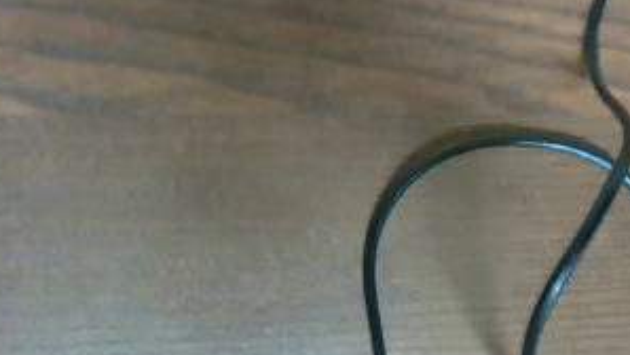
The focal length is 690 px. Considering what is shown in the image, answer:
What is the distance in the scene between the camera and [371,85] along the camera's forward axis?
27.9 centimetres

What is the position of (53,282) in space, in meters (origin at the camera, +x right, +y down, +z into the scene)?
(-0.089, 0.037, 0.257)

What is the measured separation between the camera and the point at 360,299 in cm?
26.6

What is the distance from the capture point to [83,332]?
0.255 metres

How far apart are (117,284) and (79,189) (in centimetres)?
3.6

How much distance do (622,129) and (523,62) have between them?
55 mm

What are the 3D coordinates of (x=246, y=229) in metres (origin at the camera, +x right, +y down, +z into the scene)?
(-0.024, 0.020, 0.266)

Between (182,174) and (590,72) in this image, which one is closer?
(182,174)

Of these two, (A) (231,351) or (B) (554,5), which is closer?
(A) (231,351)

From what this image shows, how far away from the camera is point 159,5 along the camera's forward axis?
10.83 inches

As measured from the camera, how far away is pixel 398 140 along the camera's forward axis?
277 mm

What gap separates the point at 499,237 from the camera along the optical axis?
276 mm

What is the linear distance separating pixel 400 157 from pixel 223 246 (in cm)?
7.7

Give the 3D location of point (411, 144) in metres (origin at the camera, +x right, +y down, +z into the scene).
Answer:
(0.039, -0.013, 0.278)

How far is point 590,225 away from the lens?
280 mm

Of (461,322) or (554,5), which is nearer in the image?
(461,322)

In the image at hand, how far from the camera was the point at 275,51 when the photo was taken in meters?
0.277

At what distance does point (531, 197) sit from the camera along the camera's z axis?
0.918 ft

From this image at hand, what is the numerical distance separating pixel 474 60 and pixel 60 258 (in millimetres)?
175

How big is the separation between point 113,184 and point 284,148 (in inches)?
2.44

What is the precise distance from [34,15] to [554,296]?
0.734 feet
